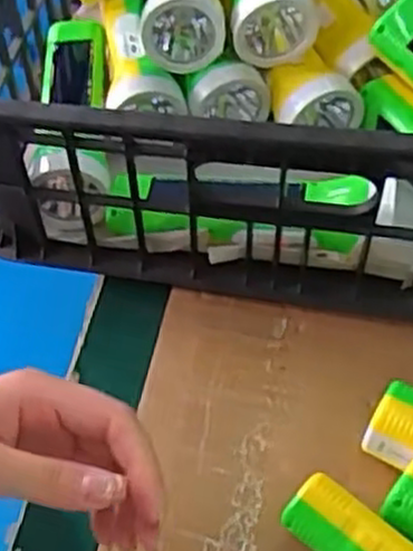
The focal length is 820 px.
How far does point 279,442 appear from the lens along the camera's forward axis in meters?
0.45

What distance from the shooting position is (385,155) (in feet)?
1.29

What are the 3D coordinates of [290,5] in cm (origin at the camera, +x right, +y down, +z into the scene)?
(5.0, -16.5, 52.3)

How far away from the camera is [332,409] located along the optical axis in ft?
1.52

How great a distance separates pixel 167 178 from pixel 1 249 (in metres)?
0.12

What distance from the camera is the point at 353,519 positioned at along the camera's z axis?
15.08 inches

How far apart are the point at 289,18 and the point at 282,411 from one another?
0.25 m

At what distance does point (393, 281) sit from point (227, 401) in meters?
0.12

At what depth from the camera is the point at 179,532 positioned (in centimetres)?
42.2

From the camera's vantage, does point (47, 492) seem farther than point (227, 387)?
No

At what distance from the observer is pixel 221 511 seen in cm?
42.8

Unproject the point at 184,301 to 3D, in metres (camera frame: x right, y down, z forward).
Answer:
(-0.014, 0.016, 0.503)

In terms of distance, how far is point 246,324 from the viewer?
0.50 m

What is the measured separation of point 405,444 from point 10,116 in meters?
0.26

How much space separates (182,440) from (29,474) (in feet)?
0.45

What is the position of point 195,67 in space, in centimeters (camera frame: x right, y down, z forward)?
(-0.8, -13.4, 54.6)

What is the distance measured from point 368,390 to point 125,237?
167 millimetres

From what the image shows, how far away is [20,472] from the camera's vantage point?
1.072 feet

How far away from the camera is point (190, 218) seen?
0.48 meters
